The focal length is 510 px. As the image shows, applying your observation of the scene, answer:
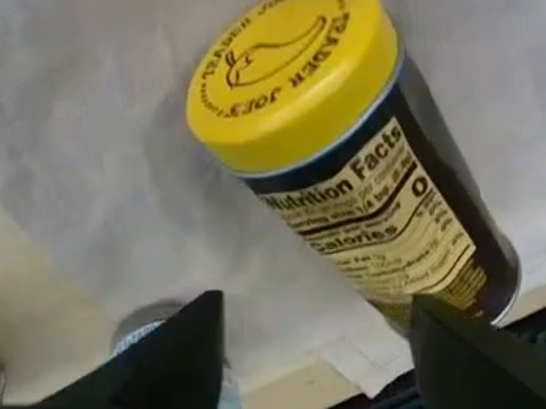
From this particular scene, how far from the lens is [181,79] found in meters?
0.133

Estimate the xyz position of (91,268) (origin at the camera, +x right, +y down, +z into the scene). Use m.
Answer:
(-0.058, 0.021, 0.160)

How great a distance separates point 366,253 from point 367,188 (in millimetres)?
22

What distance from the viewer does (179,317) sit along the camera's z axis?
3.54 inches

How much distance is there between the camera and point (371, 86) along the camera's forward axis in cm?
9.7

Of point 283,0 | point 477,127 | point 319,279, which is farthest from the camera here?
point 319,279

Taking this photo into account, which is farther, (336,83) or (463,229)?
(463,229)

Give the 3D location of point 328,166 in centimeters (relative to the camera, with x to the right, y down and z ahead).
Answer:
(1.1, -0.7, 10.2)

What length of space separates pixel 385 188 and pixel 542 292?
0.175 m

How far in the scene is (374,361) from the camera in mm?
235

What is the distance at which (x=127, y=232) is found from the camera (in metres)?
0.155

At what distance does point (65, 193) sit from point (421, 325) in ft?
0.333

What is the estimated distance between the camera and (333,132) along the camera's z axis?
0.321 ft

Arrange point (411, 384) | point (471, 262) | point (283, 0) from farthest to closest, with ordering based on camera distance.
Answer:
point (411, 384) > point (471, 262) > point (283, 0)

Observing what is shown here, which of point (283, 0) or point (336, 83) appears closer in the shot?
point (336, 83)

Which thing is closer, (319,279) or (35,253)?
(35,253)

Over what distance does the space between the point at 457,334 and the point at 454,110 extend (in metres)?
0.098

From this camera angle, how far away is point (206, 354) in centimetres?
8.4

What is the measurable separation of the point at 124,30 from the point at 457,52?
0.307ft

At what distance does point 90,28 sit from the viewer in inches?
4.70

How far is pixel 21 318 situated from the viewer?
165mm

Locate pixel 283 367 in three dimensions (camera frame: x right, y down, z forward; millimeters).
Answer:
(4, 72, 219)

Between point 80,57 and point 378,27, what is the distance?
7.1cm
